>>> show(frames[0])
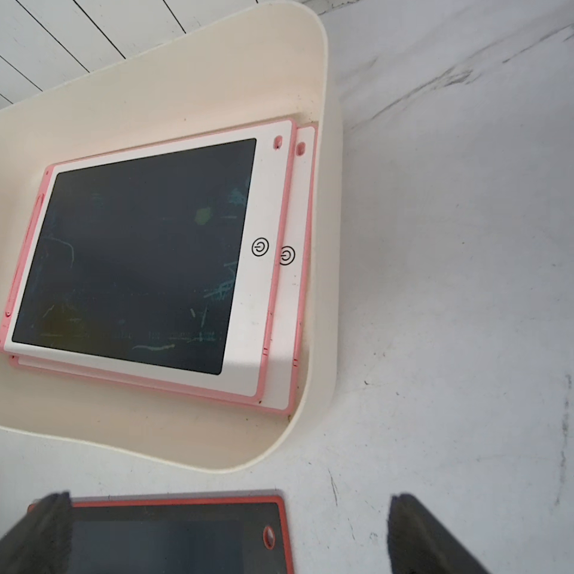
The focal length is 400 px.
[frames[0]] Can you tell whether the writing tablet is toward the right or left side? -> left
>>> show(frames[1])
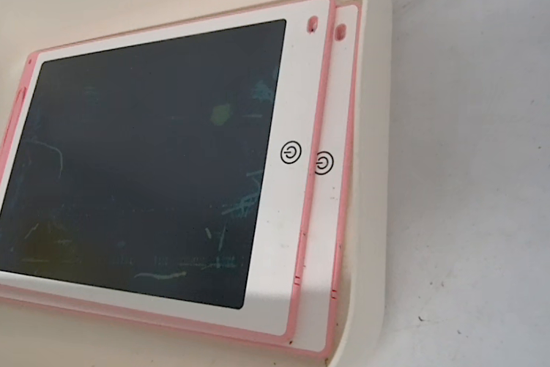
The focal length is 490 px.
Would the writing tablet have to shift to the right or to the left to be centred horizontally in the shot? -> right
